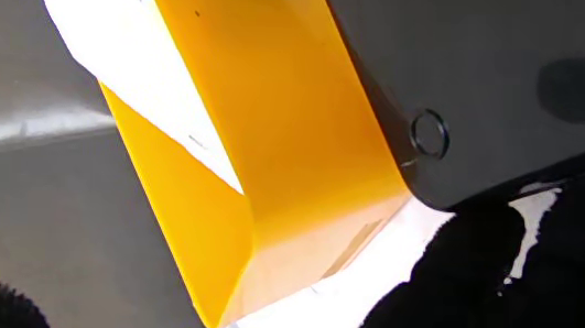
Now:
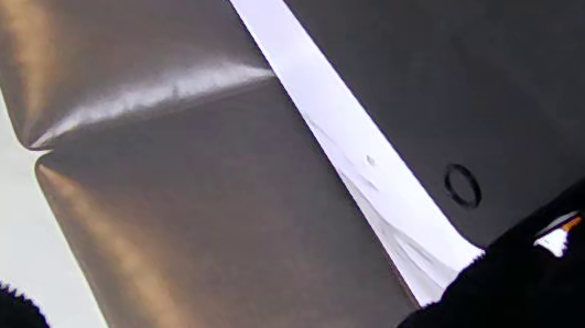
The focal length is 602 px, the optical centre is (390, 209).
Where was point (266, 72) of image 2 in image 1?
[115, 121]
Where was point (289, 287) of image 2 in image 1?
[95, 318]
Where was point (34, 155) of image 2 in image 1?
out of view
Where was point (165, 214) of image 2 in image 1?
out of view
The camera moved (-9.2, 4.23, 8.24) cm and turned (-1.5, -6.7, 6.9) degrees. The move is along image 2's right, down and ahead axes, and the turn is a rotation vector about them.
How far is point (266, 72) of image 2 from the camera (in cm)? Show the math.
In image 1: (115, 121)
Lens distortion: small
Corrected for the turn = (115, 121) rotated by (1.5, 6.7, -6.9) degrees = (186, 137)
Shift in x = 186 − 266 = -80 px
Pixels from centre = 186 − 390 = -204 px
Depth = (focal length × move right − pixels from centre × move ahead) / shift = (602 × (-9.2) − (-204) × 8.24) / (-80) = (-5538.4 − (-1680.96)) / (-80) = -3857.44 / (-80) = 48.2 cm
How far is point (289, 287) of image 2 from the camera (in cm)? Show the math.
In image 1: (95, 318)
Lens distortion: small
Corrected for the turn = (95, 318) rotated by (1.5, 6.7, -6.9) degrees = (192, 326)
Shift in x = 192 − 289 = -97 px
Pixels from centre = 192 − 390 = -198 px
Depth = (focal length × move right − pixels from centre × move ahead) / shift = (602 × (-9.2) − (-198) × 8.24) / (-97) = (-5538.4 − (-1631.52)) / (-97) = -3906.88 / (-97) = 40.3 cm
